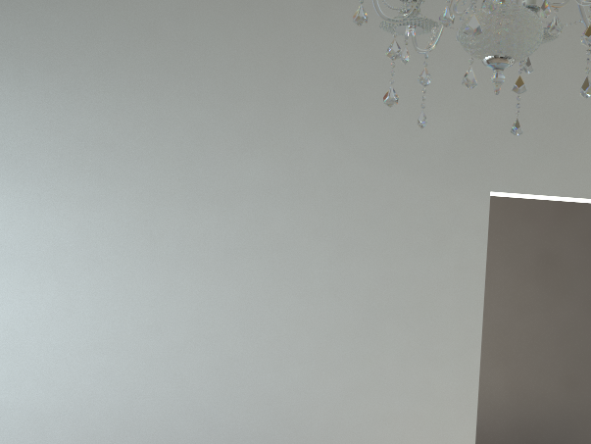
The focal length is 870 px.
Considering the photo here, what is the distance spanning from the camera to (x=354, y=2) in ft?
12.0

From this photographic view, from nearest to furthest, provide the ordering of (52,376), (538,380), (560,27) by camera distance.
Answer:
(560,27)
(52,376)
(538,380)

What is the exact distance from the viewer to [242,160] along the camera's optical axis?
3555mm

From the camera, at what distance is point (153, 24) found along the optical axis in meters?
3.57

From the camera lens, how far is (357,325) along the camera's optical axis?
3.54m

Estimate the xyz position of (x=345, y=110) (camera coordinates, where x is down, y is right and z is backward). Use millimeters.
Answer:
(-456, 204, -3609)

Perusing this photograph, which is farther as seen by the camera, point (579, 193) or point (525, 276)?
point (525, 276)

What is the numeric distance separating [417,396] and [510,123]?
1.19 meters

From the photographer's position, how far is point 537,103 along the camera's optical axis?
3681 mm

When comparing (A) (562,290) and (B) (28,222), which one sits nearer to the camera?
(B) (28,222)

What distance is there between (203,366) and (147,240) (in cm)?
56

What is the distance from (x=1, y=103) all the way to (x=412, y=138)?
1.67 m

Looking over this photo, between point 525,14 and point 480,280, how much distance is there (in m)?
2.11

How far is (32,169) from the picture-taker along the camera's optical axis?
348 centimetres

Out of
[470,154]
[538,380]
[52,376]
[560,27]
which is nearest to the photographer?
[560,27]

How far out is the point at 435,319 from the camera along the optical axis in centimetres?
357

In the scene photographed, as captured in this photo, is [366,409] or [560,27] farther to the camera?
[366,409]

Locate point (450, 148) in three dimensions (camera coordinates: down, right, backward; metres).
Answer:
(-0.30, 0.64, -3.63)

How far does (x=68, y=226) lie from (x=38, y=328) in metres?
0.43

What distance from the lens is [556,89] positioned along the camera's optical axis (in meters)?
3.69

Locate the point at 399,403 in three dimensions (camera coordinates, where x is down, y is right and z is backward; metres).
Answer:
(0.74, 0.42, -3.53)

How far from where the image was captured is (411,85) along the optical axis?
3.64 meters

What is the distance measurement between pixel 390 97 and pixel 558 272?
3949 mm
